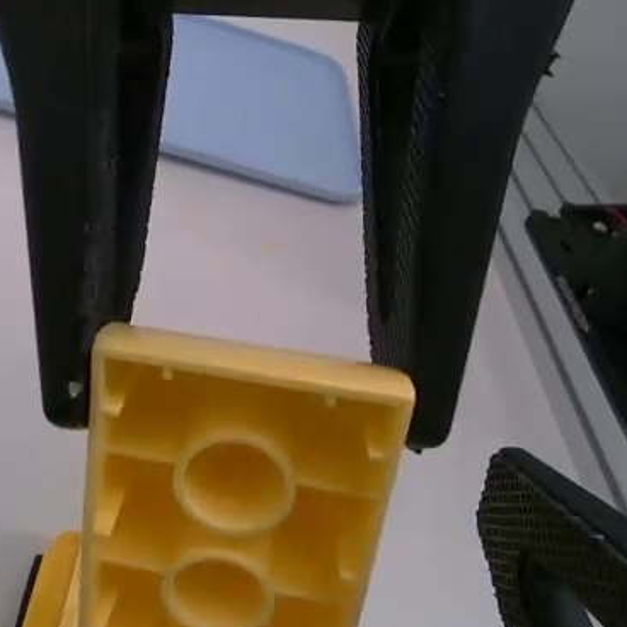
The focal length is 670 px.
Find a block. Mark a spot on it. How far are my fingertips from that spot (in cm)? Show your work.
Where the fingertips would meet: at (224, 491), depth ≈ 9.5 cm
Block: at (235, 489), depth ≈ 7.2 cm
Forward = object depth − fingertip depth = 7.2 − 9.5 = -2.3 cm
Right of the fingertips ≈ 0.1 cm
Down from the fingertips ≈ -0.8 cm
Straight-line distance = √(forward² + right² + down²) = √((-2.3)² + 0.1² + (-0.8)²) = 2.4 cm
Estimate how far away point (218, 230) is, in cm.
45.9
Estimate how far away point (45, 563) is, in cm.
23.3
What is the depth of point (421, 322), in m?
0.068
